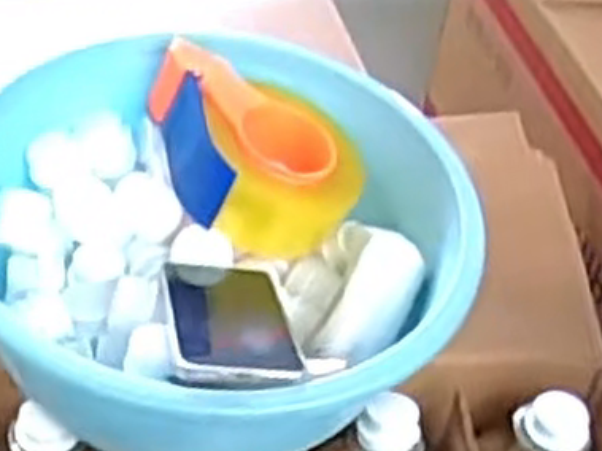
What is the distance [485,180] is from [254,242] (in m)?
0.237

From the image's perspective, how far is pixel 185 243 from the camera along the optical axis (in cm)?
81.2

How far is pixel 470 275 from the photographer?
2.487 ft

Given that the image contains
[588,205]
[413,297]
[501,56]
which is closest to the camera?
[413,297]

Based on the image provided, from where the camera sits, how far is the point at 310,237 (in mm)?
849

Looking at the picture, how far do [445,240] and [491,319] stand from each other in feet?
0.487

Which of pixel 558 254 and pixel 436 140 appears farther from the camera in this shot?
pixel 558 254

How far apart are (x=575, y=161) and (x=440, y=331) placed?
17.20 inches

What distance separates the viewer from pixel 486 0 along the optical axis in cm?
121.9

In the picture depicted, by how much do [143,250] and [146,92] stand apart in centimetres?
12.6

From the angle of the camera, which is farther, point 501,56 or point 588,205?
point 501,56

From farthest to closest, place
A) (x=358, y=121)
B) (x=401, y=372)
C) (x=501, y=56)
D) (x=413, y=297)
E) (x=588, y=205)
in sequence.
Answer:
(x=501, y=56), (x=588, y=205), (x=358, y=121), (x=413, y=297), (x=401, y=372)

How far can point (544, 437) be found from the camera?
824 mm

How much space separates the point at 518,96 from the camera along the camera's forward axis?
3.941 feet

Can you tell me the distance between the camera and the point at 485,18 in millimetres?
1232

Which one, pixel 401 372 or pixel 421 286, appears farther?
pixel 421 286

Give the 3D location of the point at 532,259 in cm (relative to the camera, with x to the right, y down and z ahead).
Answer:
(17.6, 2.6, 92.0)

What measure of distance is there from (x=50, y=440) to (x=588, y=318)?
0.405 meters

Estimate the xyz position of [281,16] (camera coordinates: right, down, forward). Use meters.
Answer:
(-0.019, -0.209, 1.186)

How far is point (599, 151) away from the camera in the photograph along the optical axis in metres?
1.032

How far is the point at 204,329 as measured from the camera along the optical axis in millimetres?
791

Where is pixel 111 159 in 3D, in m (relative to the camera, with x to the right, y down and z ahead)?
(-0.138, -0.048, 0.857)
